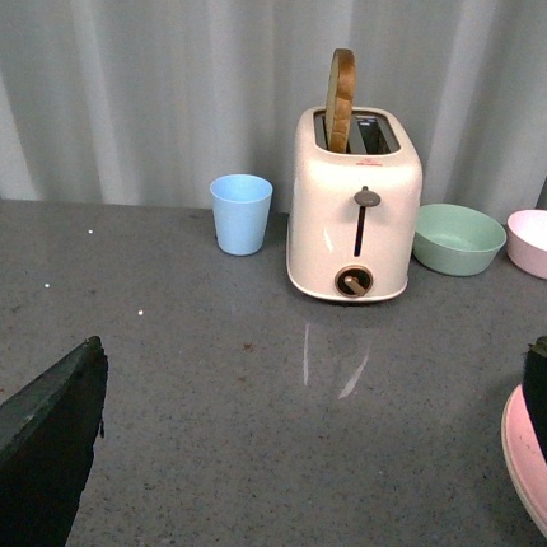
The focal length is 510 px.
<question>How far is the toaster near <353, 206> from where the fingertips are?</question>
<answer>403 millimetres</answer>
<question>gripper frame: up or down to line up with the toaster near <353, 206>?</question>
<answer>down</answer>
